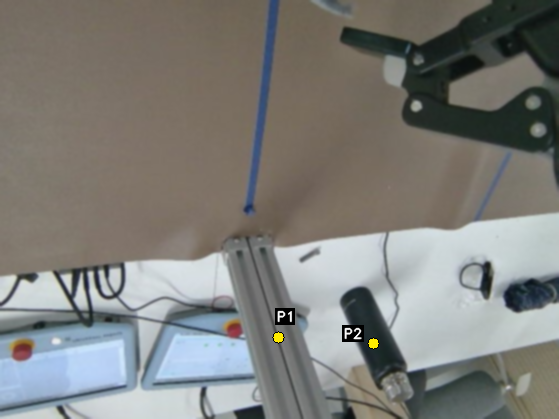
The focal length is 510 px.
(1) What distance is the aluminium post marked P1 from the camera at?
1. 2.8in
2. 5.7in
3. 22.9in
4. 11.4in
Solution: 3. 22.9in
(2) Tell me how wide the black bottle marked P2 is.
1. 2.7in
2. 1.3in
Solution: 1. 2.7in
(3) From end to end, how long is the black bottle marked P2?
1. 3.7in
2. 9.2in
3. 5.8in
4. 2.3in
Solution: 2. 9.2in
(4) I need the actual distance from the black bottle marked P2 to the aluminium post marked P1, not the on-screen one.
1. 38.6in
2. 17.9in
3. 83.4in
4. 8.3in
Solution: 2. 17.9in
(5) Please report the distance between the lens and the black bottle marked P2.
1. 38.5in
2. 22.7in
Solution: 1. 38.5in
